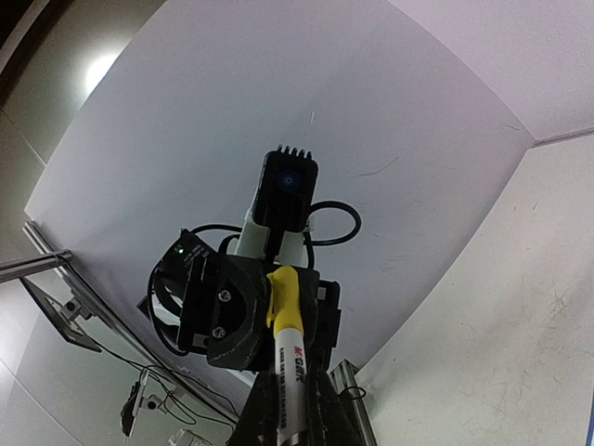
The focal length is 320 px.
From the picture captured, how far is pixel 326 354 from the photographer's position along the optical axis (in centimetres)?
19.7

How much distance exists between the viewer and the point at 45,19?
1066 millimetres

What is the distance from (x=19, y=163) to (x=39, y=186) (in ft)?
2.404

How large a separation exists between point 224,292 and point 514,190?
704 millimetres

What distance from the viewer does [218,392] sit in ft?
2.399

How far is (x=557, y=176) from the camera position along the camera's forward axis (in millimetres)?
477

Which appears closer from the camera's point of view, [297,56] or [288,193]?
[288,193]

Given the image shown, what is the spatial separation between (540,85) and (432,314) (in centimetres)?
56.1

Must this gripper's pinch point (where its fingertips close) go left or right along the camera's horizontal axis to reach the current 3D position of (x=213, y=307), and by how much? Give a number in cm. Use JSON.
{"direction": "left", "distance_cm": 4.9}

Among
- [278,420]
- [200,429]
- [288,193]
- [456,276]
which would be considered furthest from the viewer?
[200,429]

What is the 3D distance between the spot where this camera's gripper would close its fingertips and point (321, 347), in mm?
111

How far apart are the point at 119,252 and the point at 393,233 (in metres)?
0.659

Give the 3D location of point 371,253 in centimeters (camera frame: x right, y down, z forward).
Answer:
(18.3, 6.7, 70.6)

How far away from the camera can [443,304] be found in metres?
0.591

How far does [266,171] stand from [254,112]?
53.3 centimetres

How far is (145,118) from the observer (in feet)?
2.263

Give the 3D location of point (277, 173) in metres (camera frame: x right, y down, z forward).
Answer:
(-0.008, -0.032, 0.206)

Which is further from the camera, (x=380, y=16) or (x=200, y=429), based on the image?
(x=200, y=429)

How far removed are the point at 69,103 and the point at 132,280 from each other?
0.955m

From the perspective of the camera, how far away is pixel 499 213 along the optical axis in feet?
2.014

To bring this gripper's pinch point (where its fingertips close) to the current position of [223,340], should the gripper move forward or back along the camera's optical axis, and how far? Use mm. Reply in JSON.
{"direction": "forward", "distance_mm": 76}

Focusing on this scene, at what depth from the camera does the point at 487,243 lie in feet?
1.916

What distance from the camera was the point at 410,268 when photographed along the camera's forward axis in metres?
0.707

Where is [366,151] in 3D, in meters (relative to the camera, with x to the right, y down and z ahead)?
(0.169, -0.160, 0.691)

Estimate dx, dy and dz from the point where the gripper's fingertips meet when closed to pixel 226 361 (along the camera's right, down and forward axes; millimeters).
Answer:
(-37, 23, 65)

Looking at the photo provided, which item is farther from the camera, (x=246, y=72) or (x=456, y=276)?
(x=246, y=72)

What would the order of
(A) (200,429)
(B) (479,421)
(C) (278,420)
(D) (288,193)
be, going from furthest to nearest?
(A) (200,429) → (B) (479,421) → (D) (288,193) → (C) (278,420)
